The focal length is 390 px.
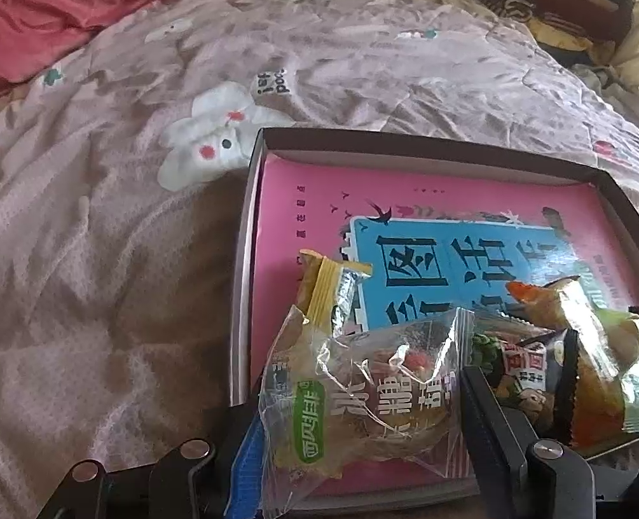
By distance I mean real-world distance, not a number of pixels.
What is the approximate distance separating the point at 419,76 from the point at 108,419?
1.557 ft

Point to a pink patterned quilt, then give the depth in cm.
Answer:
[65,231], 20.5 cm

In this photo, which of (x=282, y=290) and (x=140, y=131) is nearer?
(x=282, y=290)

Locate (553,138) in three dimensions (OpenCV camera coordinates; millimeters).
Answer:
(267, -146, 383)

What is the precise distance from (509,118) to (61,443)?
489 mm

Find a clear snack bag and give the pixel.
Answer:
[365,397]

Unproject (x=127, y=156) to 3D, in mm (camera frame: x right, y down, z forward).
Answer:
(-142, -74, 257)

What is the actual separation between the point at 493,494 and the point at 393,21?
720mm

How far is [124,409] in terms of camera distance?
14.7cm

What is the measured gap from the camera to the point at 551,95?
49.4cm

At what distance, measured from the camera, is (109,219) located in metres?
0.21

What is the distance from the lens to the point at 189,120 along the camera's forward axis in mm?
290

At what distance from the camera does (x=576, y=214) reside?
27.3 centimetres

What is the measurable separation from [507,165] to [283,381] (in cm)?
26.5

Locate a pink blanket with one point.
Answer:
(3,21)

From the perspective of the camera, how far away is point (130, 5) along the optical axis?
548 millimetres

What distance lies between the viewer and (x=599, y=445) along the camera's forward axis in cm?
13.5

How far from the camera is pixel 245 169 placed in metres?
0.26

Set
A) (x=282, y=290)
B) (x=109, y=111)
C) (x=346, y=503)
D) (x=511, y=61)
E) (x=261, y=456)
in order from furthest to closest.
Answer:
(x=511, y=61) → (x=109, y=111) → (x=282, y=290) → (x=346, y=503) → (x=261, y=456)

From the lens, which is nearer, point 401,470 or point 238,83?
point 401,470
